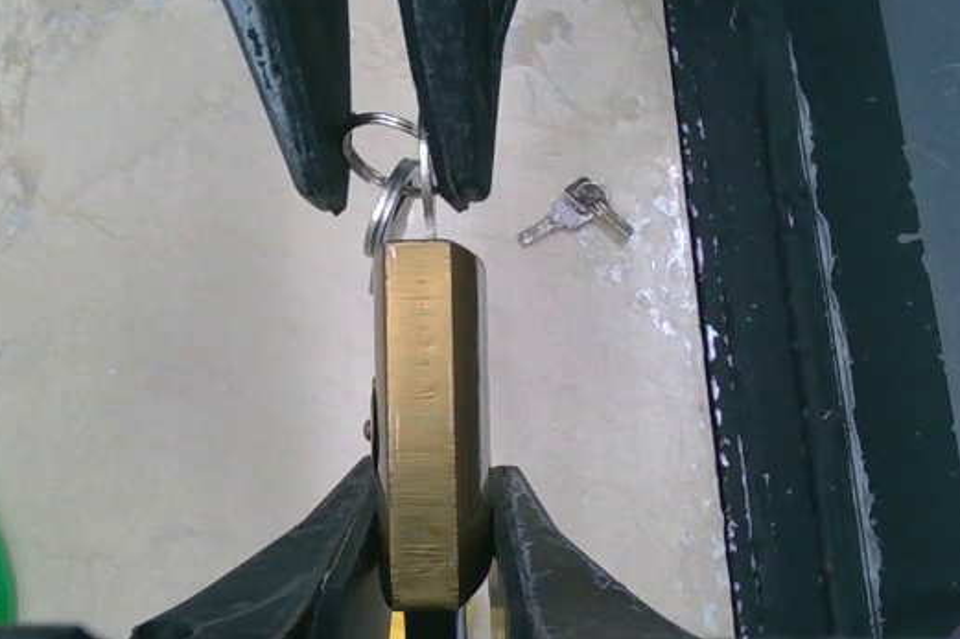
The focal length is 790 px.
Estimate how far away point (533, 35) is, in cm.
43.3
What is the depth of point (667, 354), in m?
0.391
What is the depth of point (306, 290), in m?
0.405
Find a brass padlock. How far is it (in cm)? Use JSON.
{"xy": [432, 420], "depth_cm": 9.7}
